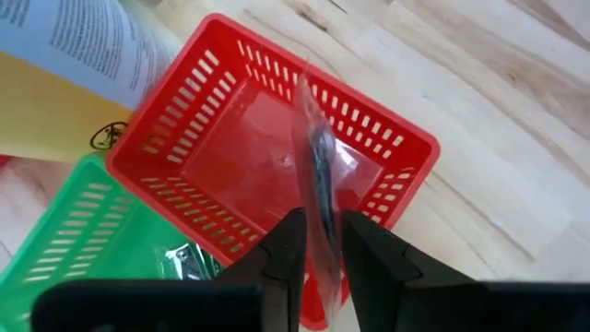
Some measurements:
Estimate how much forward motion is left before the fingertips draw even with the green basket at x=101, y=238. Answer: 8.7 centimetres.
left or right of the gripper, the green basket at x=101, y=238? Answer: Left.
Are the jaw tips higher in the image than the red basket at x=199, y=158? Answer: No.
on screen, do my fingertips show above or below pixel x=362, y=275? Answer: Above.
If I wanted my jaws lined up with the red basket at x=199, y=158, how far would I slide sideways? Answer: 8.2 centimetres left.
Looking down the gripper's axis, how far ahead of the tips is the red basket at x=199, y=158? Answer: 11.6 centimetres.
